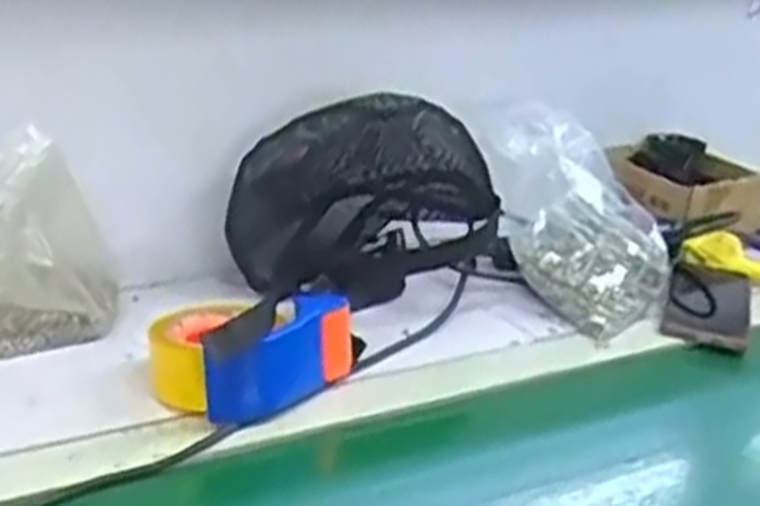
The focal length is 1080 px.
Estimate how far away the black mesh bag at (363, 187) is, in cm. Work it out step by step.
Edges: (228, 202), (499, 200)
True size ≈ 25.3 cm
Apparent size = √((499 − 228)² + (202 − 200)²) = 271 px
Distance = focal length × true size ÷ apparent size = 1080 × 25.3 ÷ 271 = 100.8 cm
